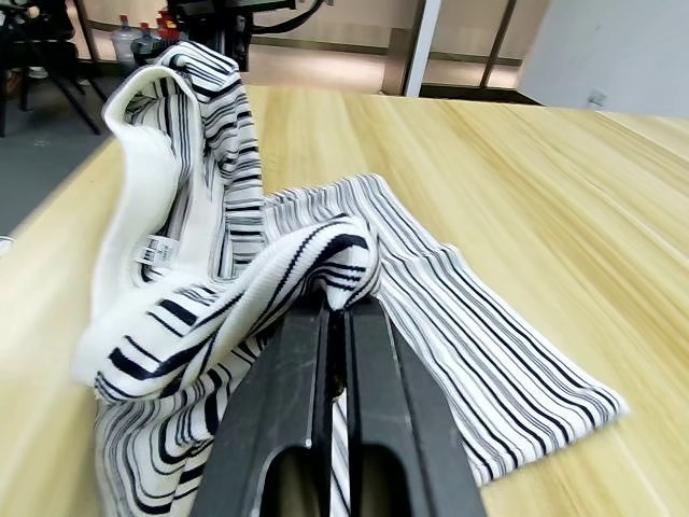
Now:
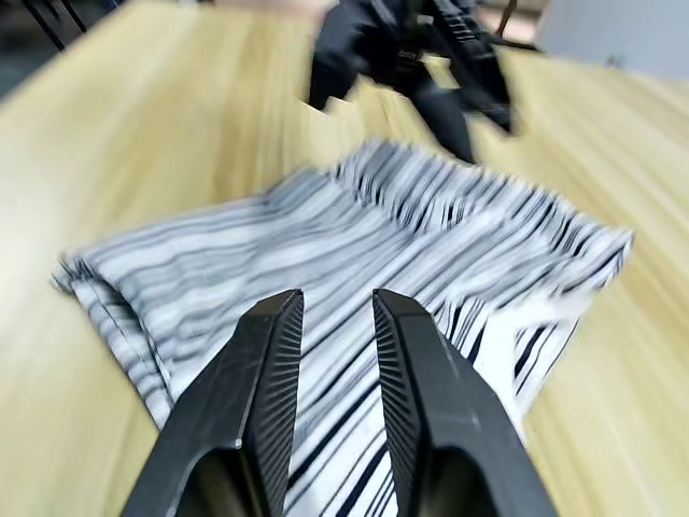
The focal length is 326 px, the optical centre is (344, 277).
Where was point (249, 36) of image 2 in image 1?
[268, 106]
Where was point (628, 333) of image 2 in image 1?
[606, 324]
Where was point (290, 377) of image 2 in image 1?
on the gripper
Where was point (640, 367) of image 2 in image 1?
[618, 351]
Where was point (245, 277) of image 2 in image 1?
hidden
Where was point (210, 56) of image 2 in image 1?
hidden
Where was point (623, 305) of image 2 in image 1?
[601, 303]
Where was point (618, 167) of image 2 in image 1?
[593, 192]
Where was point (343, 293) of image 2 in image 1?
hidden
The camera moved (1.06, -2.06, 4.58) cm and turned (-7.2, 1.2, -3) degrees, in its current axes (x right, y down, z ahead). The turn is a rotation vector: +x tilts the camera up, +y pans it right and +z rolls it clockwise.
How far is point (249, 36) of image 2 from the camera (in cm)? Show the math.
Match in image 1: (268, 106)
Lens distortion: small
With the camera's turn undone = (268, 106) rotated by (7.2, -1.2, 3) degrees = (265, 44)
Disparity in x = 265 - 249 = 16 px
Pixels from centre = 265 - 344 = -79 px
Depth = (focal length * move right - pixels from centre * move ahead) / disparity = (326 * 1.06 - (-79) * 4.58) / 16 = (345.56 - (-361.82)) / 16 = 707.38 / 16 = 44.2 cm
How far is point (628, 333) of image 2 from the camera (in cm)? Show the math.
Match in image 1: (606, 324)
Lens distortion: small
With the camera's turn undone = (606, 324) rotated by (7.2, -1.2, 3) degrees = (590, 295)
Disparity in x = 590 - 628 = -38 px
Pixels from centre = 590 - 344 = 246 px
Depth = (focal length * move right - pixels from centre * move ahead) / disparity = (326 * 1.06 - 246 * 4.58) / (-38) = (345.56 - 1126.68) / (-38) = -781.12 / (-38) = 20.6 cm
